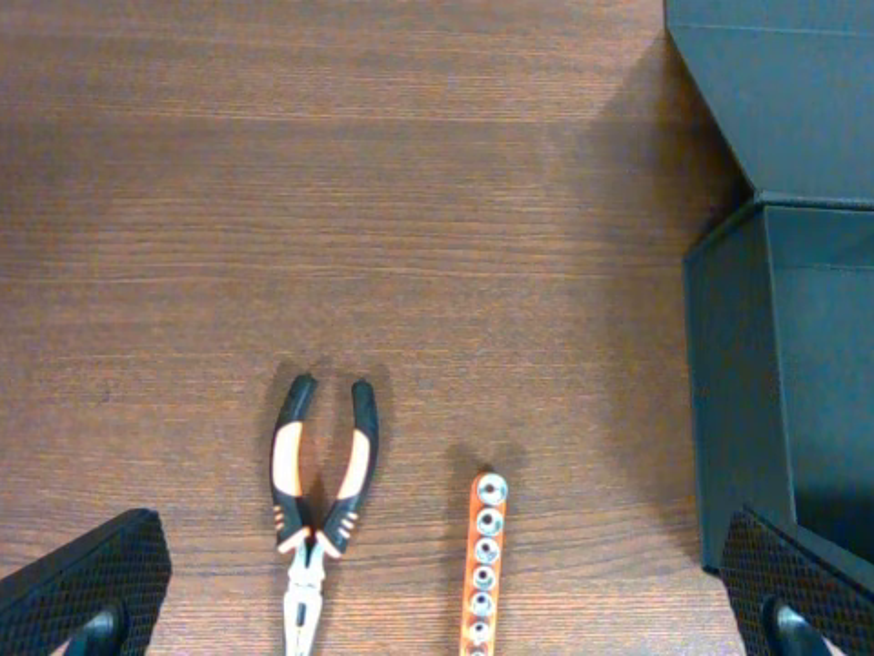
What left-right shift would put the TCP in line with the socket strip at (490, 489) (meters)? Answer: Approximately 0.022 meters to the right.
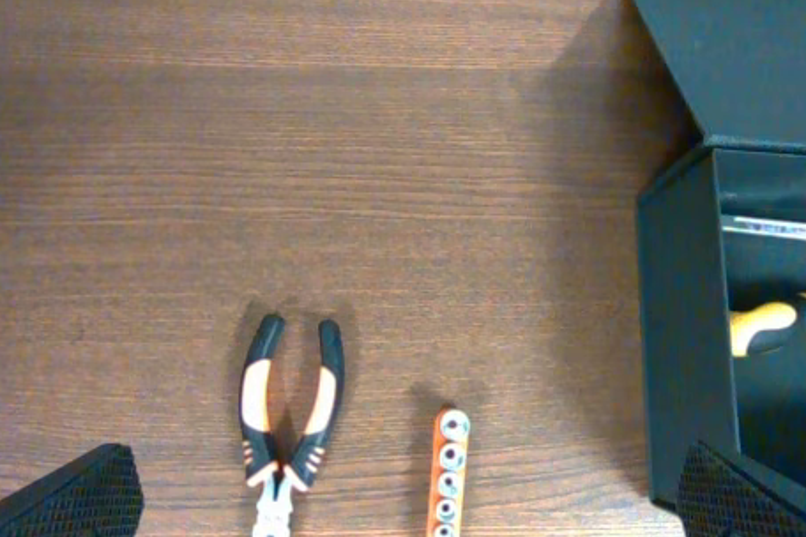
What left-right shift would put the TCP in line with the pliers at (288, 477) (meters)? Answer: Approximately 0.065 meters to the left.
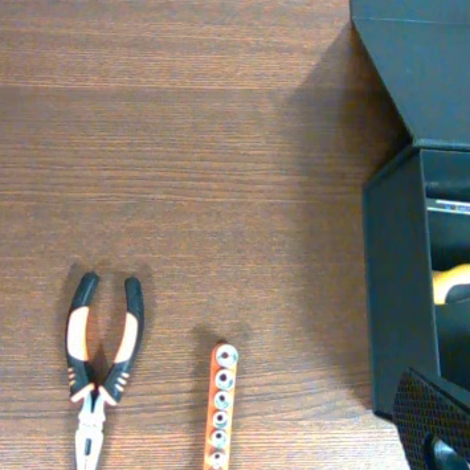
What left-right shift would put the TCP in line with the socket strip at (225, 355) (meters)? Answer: Approximately 0.022 meters to the right.
